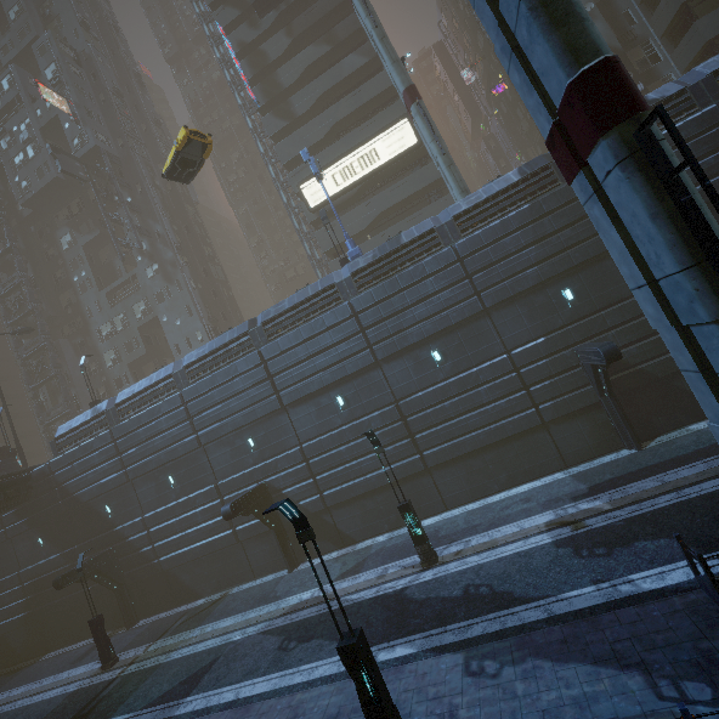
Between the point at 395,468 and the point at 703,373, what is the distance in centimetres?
1482

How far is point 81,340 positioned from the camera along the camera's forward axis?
43924 millimetres

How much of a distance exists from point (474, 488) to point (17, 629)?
33.9 metres

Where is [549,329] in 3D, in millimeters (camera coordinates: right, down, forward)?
(8932, -1423, 18495)

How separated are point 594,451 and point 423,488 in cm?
812

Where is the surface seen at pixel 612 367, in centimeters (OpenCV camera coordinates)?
(1131, 33, 1767)

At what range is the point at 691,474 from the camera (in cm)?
1347

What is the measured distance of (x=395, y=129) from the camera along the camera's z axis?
30.7 metres

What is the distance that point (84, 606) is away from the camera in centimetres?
2611

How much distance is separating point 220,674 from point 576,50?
2020 cm

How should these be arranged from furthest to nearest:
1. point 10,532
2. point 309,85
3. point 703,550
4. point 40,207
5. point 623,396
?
point 40,207 > point 309,85 > point 10,532 > point 623,396 > point 703,550

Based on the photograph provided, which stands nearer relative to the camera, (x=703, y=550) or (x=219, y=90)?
(x=703, y=550)

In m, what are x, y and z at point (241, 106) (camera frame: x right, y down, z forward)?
(-12.38, -26.42, 39.63)

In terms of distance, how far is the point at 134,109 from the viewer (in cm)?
4871

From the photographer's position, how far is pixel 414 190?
31.3 m

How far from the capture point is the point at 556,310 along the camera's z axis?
60.3 ft

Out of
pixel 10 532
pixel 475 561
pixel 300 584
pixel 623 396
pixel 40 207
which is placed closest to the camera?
pixel 475 561

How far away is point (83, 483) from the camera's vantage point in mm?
25715

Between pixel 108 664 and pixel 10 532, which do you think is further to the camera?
pixel 10 532

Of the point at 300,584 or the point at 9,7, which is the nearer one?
the point at 300,584

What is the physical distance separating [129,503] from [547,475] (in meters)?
24.9

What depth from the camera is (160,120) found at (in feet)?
182

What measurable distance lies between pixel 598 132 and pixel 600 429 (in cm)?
1521
